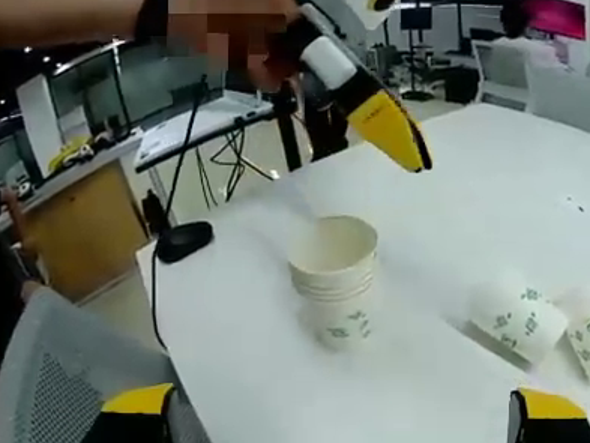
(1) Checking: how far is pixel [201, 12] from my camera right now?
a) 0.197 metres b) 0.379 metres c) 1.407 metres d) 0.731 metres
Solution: a
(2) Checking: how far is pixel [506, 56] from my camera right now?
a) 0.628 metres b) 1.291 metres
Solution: b
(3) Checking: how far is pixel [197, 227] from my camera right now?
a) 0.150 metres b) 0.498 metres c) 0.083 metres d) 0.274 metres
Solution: b
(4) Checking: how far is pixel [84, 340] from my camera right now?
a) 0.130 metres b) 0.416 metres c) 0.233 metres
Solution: c
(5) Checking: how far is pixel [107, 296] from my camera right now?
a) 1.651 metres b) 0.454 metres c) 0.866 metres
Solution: a
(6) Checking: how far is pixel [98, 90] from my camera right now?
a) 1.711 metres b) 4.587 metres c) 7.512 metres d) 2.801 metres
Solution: b
